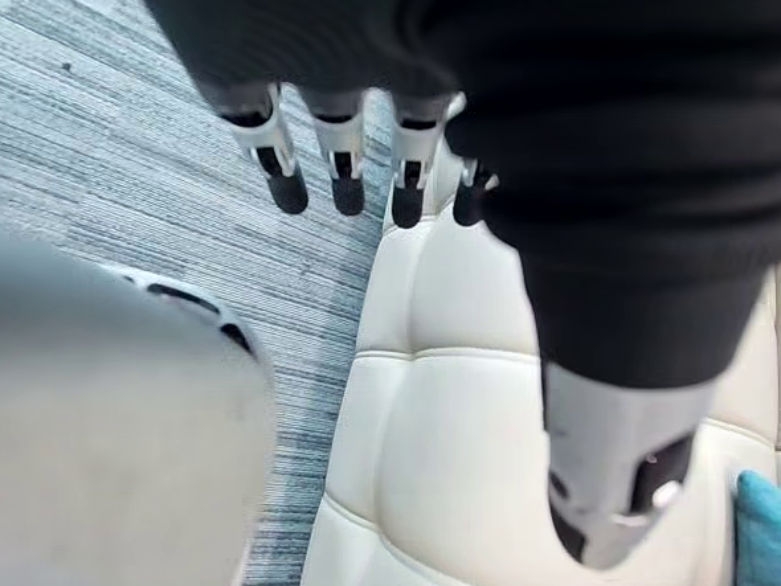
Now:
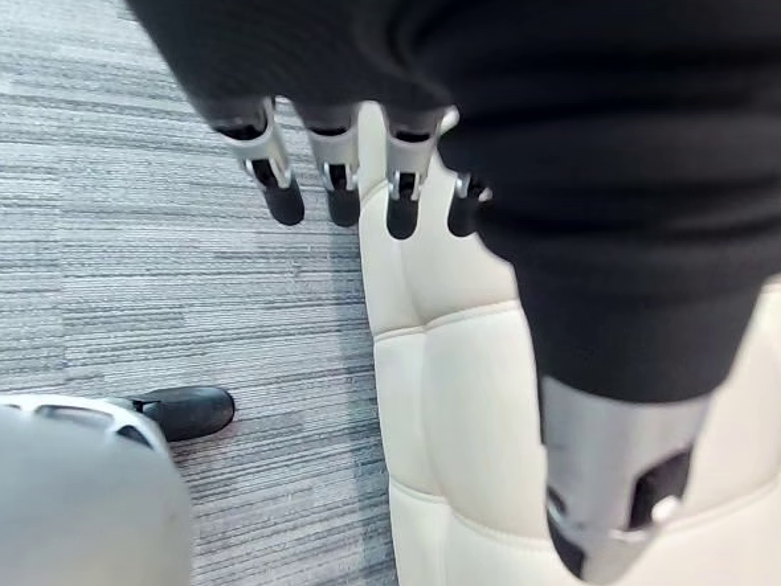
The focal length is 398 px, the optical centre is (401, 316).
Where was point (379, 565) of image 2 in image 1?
[277, 585]
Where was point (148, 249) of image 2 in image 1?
[177, 198]
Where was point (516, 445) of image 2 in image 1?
[470, 486]
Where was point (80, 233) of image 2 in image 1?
[119, 159]
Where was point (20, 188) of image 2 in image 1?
[81, 99]
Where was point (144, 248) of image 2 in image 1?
[174, 195]
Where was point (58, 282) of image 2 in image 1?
[79, 195]
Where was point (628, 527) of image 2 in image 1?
on the gripper
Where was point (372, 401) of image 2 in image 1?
[331, 416]
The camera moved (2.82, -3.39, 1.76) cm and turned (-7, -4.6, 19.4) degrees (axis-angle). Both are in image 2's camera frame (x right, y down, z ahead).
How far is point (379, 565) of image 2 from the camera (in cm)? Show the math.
Match in image 1: (277, 585)
Lens distortion: small
With the camera's turn undone = (277, 585) rotated by (7, 4.6, -19.4) degrees = (398, 535)
Shift in y = 535 − 565 = -30 px
Pixels from centre = 535 − 316 = 219 px
Depth = (focal length × move down − pixels from centre × move ahead) ÷ shift = (398 × (-3.39) − 219 × 1.76) ÷ (-30) = (-1349.22 − 385.44) ÷ (-30) = -1734.66 ÷ (-30) = 57.8 cm
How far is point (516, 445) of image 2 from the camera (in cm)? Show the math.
Match in image 1: (470, 486)
Lens distortion: small
With the camera's turn undone = (470, 486) rotated by (7, 4.6, -19.4) degrees = (544, 398)
Shift in y = 398 − 445 = -47 px
Pixels from centre = 398 − 316 = 82 px
Depth = (focal length × move down − pixels from centre × move ahead) ÷ shift = (398 × (-3.39) − 82 × 1.76) ÷ (-47) = (-1349.22 − 144.32) ÷ (-47) = -1493.54 ÷ (-47) = 31.8 cm
